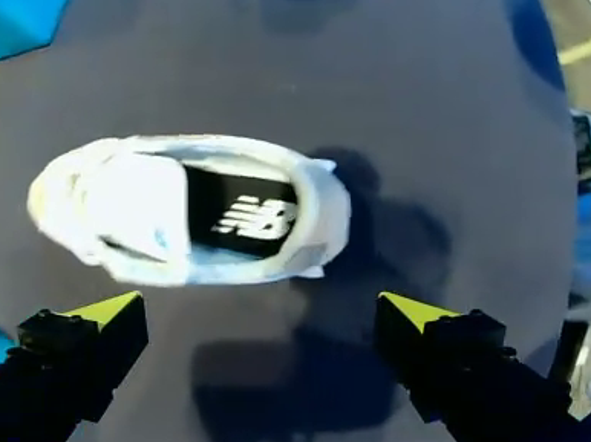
range to the white tongue @ x=137, y=191 (meters): 0.18
breadth of the shoe @ x=164, y=210 (meters): 0.09
nearest pick (the black insole @ x=239, y=213, the shoe @ x=164, y=210): shoe
